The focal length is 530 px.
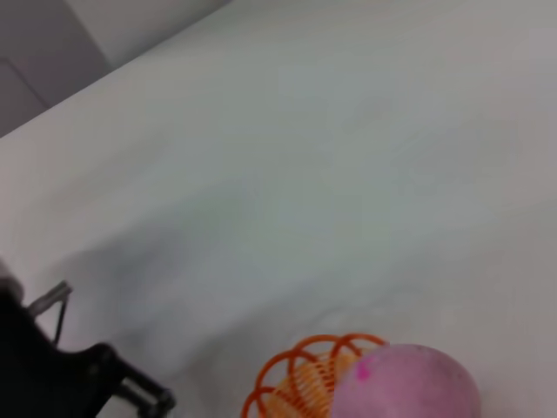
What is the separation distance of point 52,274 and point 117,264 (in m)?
0.07

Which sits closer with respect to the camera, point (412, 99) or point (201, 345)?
point (201, 345)

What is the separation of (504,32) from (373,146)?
0.17 metres

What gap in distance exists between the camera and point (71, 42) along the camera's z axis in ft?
3.18

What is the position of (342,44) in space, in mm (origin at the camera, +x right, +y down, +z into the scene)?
(60, -170, 545)

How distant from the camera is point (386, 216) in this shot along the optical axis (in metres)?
0.39

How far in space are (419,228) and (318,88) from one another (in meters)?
0.20

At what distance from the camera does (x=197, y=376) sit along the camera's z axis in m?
0.36

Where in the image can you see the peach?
(406, 383)

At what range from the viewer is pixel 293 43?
575 millimetres

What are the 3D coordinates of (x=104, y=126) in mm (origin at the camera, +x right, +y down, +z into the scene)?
(-200, -93, 592)

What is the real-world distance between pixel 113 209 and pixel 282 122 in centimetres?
17.9

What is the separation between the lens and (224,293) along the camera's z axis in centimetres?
39.5

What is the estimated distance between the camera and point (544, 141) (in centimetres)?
38.7

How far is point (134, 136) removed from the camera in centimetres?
56.2

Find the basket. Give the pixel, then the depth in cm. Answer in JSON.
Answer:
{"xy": [300, 375], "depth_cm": 30.7}

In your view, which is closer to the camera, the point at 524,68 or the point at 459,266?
the point at 459,266

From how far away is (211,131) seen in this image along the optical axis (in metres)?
0.53

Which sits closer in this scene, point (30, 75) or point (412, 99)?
point (412, 99)
